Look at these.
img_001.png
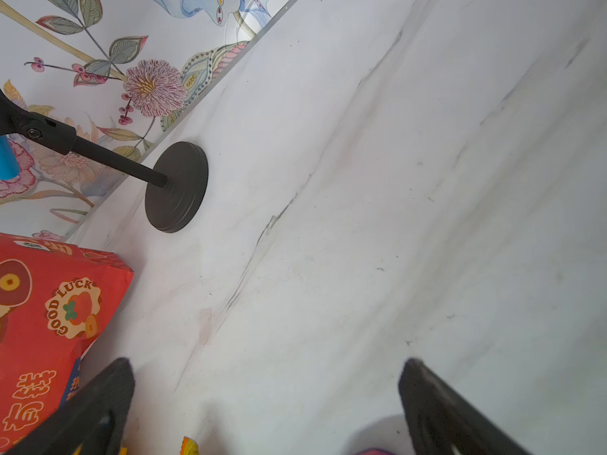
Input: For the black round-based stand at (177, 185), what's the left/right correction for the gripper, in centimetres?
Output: Left by 10.2 centimetres
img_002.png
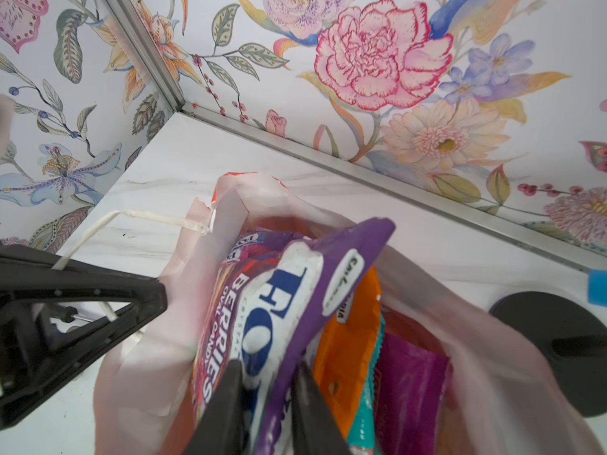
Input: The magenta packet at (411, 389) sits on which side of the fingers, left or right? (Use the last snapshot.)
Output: Right
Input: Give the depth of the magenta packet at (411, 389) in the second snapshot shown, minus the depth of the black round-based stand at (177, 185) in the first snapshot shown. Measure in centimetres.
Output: -16.1 centimetres
